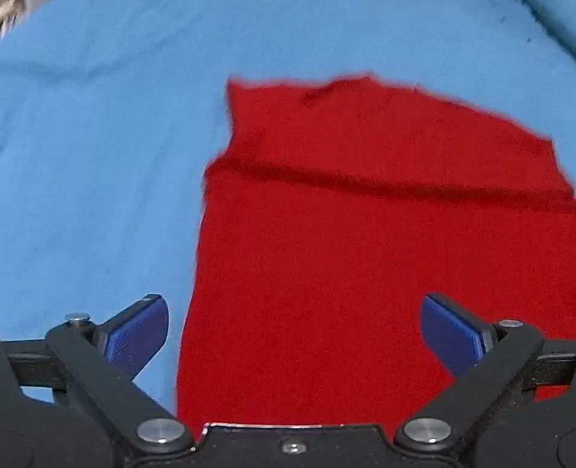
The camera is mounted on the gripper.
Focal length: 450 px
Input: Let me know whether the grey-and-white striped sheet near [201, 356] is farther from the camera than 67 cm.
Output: I don't see any grey-and-white striped sheet in this image.
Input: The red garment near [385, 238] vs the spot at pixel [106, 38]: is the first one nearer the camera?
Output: Yes.
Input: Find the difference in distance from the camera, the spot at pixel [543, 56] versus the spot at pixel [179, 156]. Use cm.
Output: 41.3 cm.
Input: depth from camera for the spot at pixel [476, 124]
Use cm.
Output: 55.9 cm.
